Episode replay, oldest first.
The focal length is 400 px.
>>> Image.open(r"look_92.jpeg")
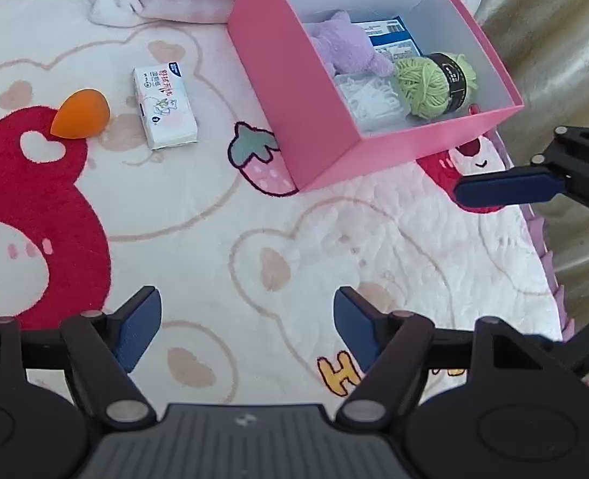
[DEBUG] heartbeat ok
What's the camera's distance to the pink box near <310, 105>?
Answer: 31.4 cm.
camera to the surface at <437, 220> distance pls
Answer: 43.9 cm.
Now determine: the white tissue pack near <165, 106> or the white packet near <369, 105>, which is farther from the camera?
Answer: The white packet.
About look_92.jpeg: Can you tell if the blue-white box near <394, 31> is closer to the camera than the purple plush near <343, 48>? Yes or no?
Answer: No.
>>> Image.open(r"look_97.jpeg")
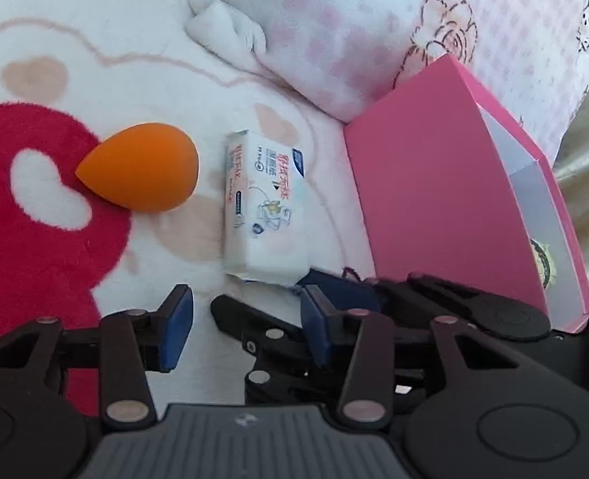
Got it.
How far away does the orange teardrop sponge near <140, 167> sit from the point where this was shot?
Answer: 15.5 cm.
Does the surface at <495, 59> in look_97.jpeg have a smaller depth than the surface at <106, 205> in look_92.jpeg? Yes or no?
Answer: No.
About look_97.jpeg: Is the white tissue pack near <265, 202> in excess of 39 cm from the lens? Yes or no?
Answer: No.
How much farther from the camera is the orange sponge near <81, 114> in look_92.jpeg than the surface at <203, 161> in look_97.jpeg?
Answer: 7.1 cm.
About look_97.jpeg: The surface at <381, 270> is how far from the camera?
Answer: 27.8 cm.
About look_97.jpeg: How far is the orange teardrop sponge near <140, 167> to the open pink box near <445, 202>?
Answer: 18.2 cm.
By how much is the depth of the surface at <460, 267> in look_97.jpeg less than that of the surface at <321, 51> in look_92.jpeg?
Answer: 16.0 cm.
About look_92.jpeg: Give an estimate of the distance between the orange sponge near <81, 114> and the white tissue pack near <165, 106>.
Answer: 7.5 cm.
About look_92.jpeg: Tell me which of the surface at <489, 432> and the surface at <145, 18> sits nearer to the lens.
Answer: The surface at <489, 432>.
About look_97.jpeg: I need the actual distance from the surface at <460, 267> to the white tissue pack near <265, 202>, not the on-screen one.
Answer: 12.4 cm.
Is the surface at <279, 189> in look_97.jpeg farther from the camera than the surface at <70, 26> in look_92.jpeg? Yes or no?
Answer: No.
